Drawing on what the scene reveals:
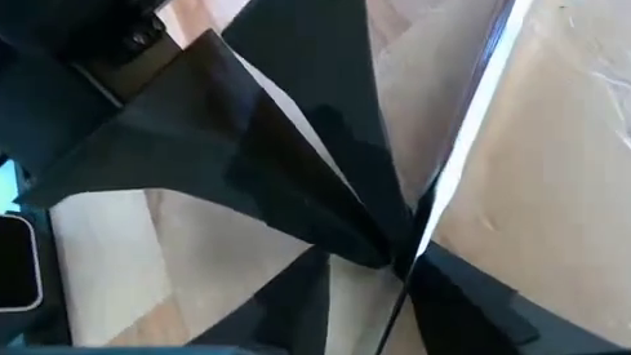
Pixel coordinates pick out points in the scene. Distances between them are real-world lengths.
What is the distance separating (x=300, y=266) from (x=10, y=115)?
0.059 m

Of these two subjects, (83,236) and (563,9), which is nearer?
(563,9)

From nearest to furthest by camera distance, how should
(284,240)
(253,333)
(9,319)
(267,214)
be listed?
(253,333), (267,214), (284,240), (9,319)

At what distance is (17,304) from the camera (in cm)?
16.1

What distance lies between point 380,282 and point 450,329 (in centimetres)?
2.3

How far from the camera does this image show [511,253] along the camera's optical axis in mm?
85

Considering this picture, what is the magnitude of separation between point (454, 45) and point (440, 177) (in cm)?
3.5

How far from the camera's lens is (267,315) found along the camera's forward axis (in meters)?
0.066

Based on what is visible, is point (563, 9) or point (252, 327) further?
point (563, 9)

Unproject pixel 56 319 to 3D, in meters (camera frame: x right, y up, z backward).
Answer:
(-0.103, -0.056, -0.169)

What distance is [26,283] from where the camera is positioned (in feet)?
0.552

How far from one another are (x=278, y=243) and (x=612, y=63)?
8.9 centimetres

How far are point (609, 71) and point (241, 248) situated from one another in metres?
0.100

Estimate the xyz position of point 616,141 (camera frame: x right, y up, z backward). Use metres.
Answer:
(0.060, 0.007, -0.080)

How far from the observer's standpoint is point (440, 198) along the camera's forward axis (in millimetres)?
96

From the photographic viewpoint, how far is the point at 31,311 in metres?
0.164

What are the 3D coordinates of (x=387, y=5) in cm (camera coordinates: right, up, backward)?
(2.1, 4.8, -11.8)

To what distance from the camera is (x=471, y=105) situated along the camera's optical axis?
97 mm

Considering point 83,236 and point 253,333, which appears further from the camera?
point 83,236

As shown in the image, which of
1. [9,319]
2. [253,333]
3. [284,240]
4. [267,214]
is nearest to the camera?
[253,333]

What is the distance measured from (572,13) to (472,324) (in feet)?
0.248

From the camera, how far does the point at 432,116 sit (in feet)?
0.339

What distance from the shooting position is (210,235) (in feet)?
0.416
